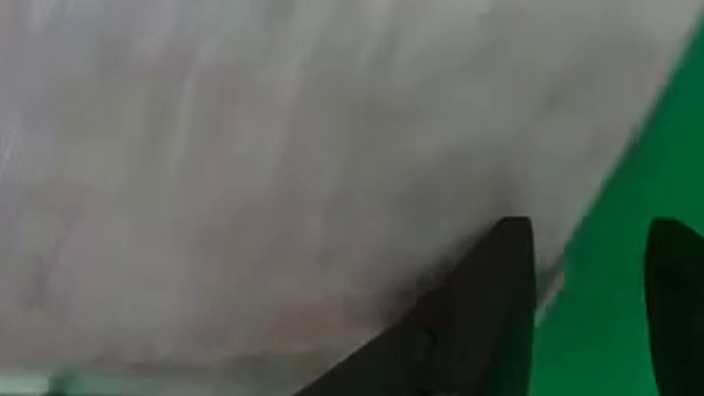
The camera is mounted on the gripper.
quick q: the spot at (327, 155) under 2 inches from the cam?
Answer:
No
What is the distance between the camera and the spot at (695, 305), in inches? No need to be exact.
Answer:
3 inches
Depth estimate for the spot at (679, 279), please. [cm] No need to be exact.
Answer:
8 centimeters
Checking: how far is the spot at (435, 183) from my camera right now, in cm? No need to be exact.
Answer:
11 centimeters
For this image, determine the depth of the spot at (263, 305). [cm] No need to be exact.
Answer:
12 centimeters
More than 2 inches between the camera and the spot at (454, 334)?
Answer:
Yes
